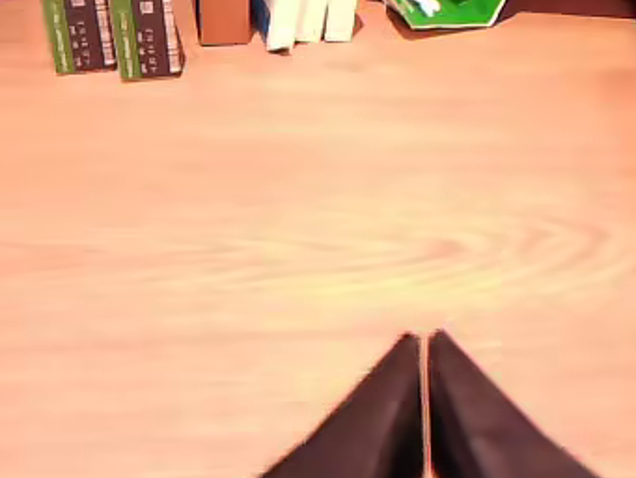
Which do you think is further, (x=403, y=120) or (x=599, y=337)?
(x=403, y=120)

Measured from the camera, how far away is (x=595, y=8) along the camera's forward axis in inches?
21.79

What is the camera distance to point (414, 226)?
14.27 inches

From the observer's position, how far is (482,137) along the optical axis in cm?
42.0

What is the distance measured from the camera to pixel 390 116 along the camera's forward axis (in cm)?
43.5

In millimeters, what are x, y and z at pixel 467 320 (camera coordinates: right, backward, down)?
(56, -317, 31)

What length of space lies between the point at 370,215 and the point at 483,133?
0.309 ft

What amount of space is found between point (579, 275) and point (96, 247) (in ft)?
0.643

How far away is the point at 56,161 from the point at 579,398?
254 millimetres

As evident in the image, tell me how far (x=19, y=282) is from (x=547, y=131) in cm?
25.8

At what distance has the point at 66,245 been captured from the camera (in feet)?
1.160

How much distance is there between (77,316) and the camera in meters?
0.321

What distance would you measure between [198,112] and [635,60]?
0.262 meters

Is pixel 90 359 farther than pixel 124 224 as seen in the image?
No

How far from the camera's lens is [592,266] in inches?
13.44

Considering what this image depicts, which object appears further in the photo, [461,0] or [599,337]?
[461,0]

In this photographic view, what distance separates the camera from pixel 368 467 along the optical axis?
0.299 ft

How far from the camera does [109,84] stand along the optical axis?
45.9 centimetres

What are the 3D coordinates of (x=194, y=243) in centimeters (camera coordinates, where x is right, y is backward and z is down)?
(-5.0, -35.3, 0.2)

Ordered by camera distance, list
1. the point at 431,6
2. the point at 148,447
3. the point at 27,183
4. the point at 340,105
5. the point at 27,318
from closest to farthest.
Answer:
the point at 148,447 < the point at 27,318 < the point at 27,183 < the point at 340,105 < the point at 431,6

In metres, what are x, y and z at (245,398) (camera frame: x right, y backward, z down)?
(-0.024, -0.290, 0.053)

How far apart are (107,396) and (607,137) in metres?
0.274

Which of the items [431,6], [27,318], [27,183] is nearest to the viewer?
[27,318]
